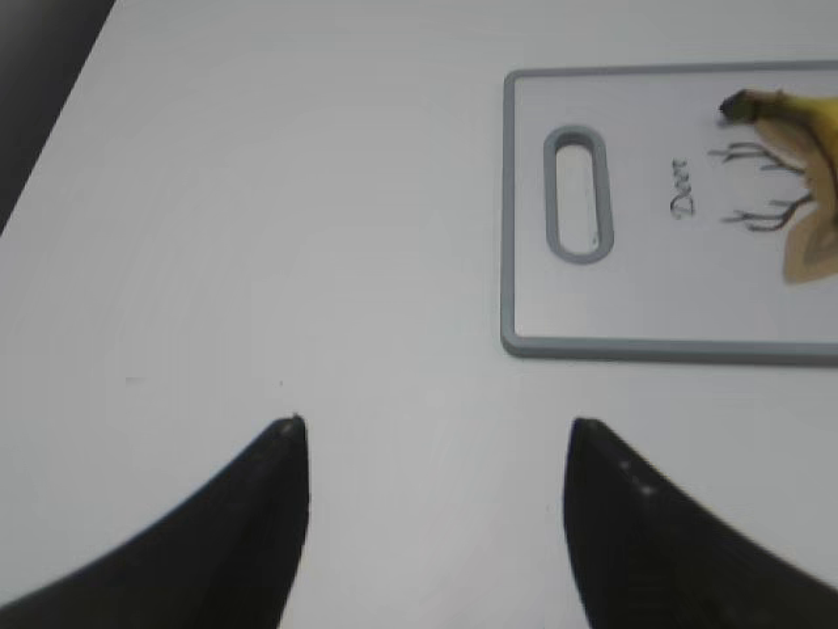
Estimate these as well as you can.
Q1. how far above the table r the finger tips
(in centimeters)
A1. 21.1

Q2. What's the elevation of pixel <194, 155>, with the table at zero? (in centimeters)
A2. 0.0

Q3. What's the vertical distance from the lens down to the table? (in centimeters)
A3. 32.9

